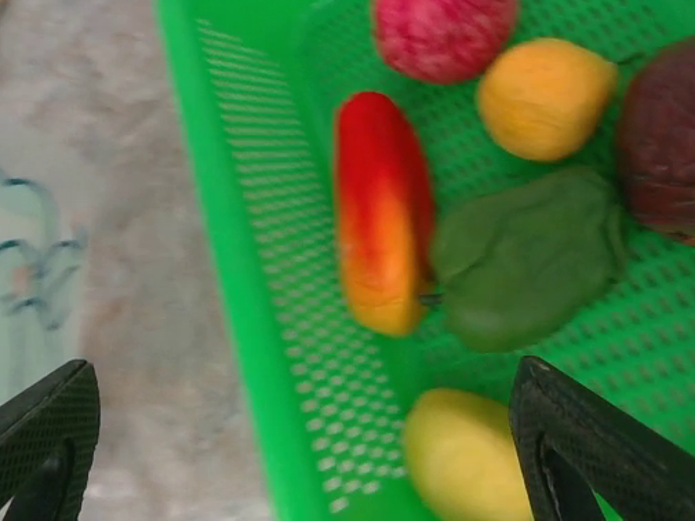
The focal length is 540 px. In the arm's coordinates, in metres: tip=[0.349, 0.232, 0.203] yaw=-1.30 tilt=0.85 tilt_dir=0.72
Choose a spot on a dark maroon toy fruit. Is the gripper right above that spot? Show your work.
Dark maroon toy fruit: at (675, 117)
Going straight down, the gripper lands at: (480, 364)
Offset right in the picture ≈ 0.084 m
Offset up in the picture ≈ 0.083 m
Picture right, in the arm's axes = (cos(yaw), sin(yaw)) = (cos(-1.30), sin(-1.30)) = (0.267, -0.964)
Picture up, in the arm's axes = (-sin(yaw), cos(yaw)) = (0.964, 0.267)
Move = offset right * picture right + offset up * picture up = 0.084 * (0.267, -0.964) + 0.083 * (0.964, 0.267) = (0.102, -0.059) m
Target = tip + move = (0.349, 0.232) + (0.102, -0.059) = (0.451, 0.173) m
Length of the move = sqrt(0.102^2 + (-0.059)^2) = 0.118 m
Lined up (within 0.02 m)? 0.118 >= 0.02, so no
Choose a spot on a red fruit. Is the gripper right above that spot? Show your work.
Red fruit: at (447, 3)
Going straight down, the gripper lands at: (480, 364)
Offset right in the picture ≈ 0.011 m (measured parallel to the ground, though from here the point appears left of the landing spot)
Offset up in the picture ≈ 0.157 m
Picture right, in the arm's axes = (cos(yaw), sin(yaw)) = (cos(-1.30), sin(-1.30)) = (0.267, -0.964)
Picture up, in the arm's axes = (-sin(yaw), cos(yaw)) = (0.964, 0.267)
Move = offset right * picture right + offset up * picture up = 0.011 * (0.267, -0.964) + 0.157 * (0.964, 0.267) = (0.154, 0.031) m
Target = tip + move = (0.349, 0.232) + (0.154, 0.031) = (0.503, 0.263) m
Length of the move = sqrt(0.154^2 + 0.031^2) = 0.157 m
Lined up (within 0.02 m)? 0.157 >= 0.02, so no
